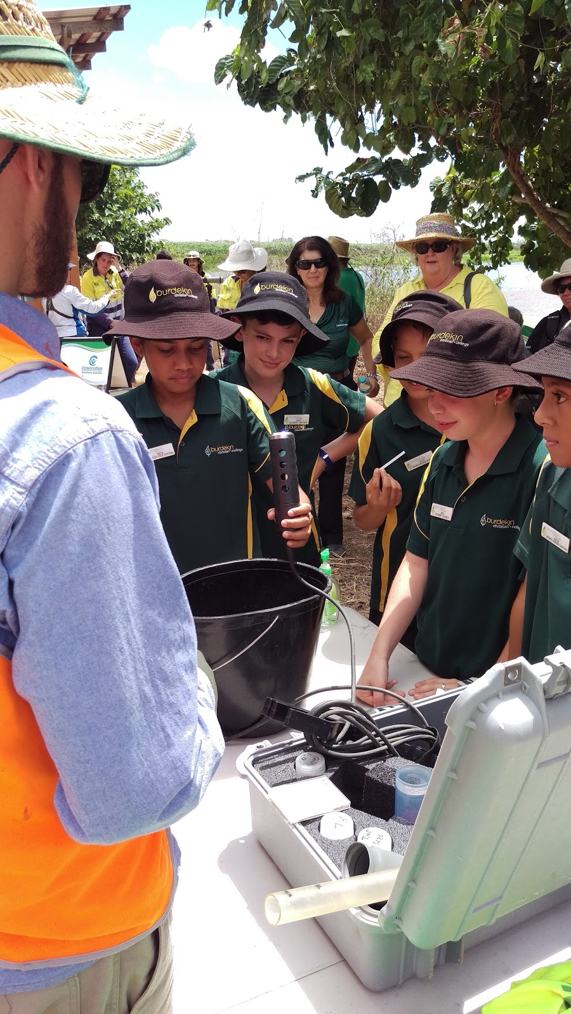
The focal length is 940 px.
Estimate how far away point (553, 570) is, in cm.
171.7
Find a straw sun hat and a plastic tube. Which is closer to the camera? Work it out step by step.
Straw sun hat: pixel (436, 232), depth ≈ 357.9 cm
Plastic tube: pixel (328, 897), depth ≈ 114.2 cm
Comparison: 114.2 < 357.9
Closer to the camera: plastic tube
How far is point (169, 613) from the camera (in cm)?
92.4
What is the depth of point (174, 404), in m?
2.22
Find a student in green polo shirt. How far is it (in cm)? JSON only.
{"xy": [462, 507], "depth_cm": 199.6}
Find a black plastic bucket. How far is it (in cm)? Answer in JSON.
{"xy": [256, 633], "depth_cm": 150.6}
